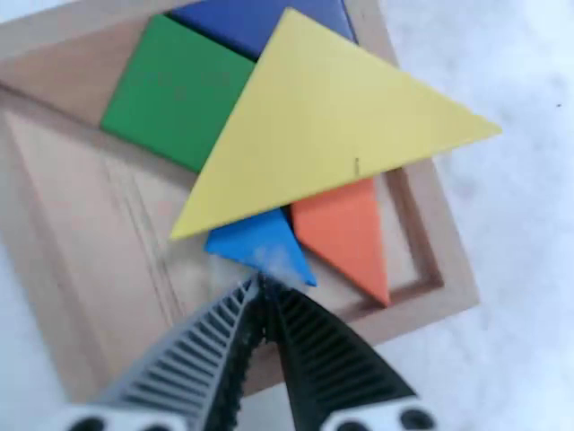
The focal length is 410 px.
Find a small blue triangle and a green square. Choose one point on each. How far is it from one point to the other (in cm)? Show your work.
Small blue triangle: at (261, 247), depth ≈ 10.9 cm
Green square: at (179, 89), depth ≈ 10.4 cm
Offset in the image plane ≈ 4.5 cm
Depth offset = 10.9 - 10.4 = 0.5 cm
Total distance = √(offset in the image plane² + depth offset²) = √(4.5² + 0.5²) = 4.5 cm
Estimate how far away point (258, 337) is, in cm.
11.3
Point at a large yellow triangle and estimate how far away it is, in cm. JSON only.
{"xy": [333, 136], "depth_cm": 10.0}
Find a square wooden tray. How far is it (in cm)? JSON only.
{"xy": [80, 268], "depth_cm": 10.9}
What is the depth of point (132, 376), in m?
0.081
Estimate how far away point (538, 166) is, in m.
0.118
